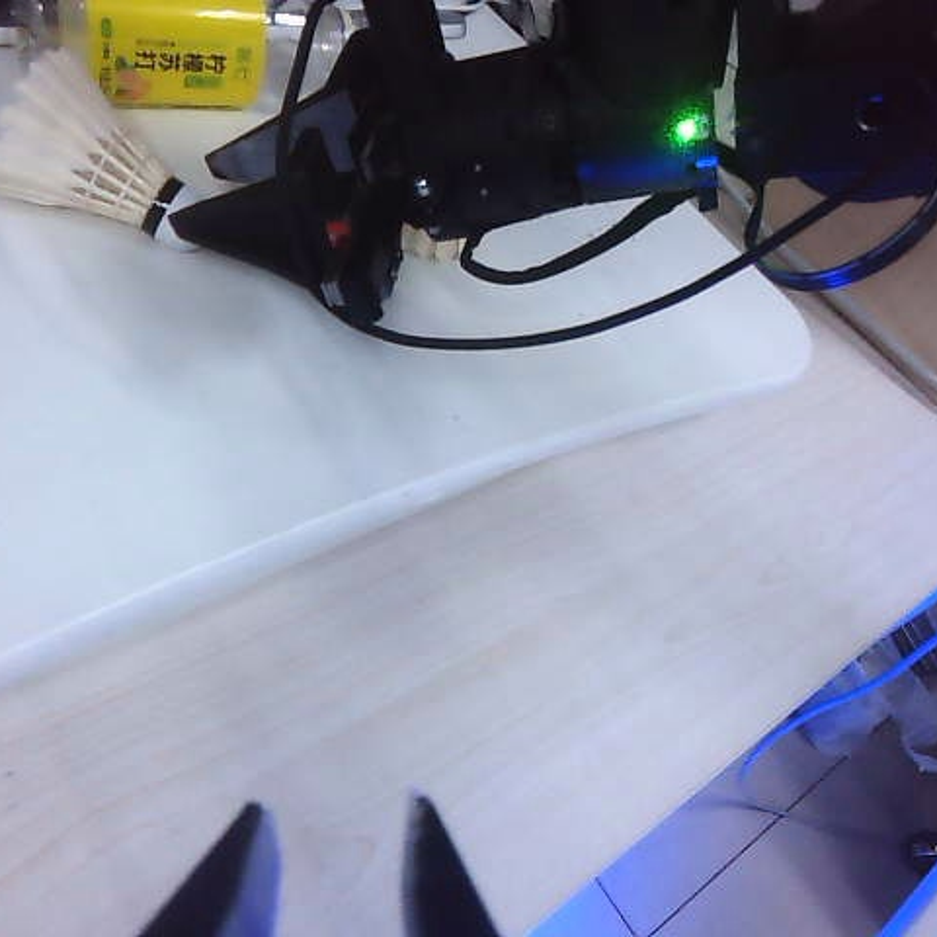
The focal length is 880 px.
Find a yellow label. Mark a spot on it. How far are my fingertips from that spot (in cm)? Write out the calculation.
Where the fingertips would meet: at (344, 826), depth ≈ 9.5 cm
Yellow label: at (161, 53), depth ≈ 40.8 cm
Ahead = object depth - fingertip depth = 40.8 - 9.5 = 31.3 cm
Right of the fingertips ≈ -11.4 cm
Down from the fingertips ≈ -22.9 cm
Total distance = sqrt(ahead^2 + right^2 + down^2) = sqrt(31.3^2 + (-11.4)^2 + (-22.9)^2) = 40.4 cm
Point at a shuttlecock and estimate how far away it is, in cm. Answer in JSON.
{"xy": [59, 151], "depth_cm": 34.5}
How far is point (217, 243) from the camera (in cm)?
36.0
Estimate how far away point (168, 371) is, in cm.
34.6
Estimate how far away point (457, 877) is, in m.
0.081
